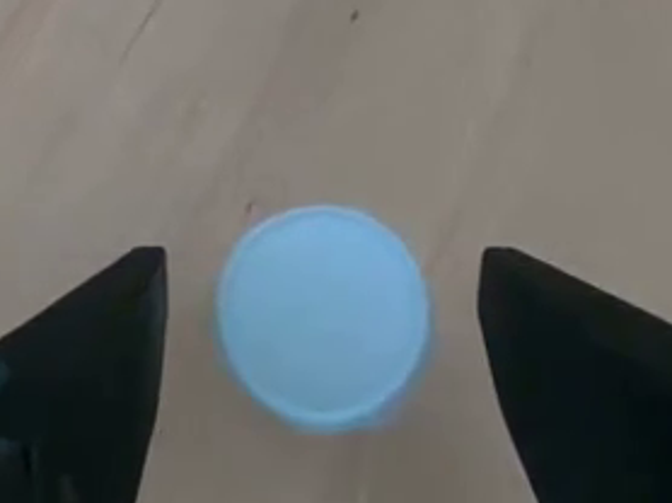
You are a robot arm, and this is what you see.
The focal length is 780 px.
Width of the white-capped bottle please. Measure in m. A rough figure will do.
0.03 meters
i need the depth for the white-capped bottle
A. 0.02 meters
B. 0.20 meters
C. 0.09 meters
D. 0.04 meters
C
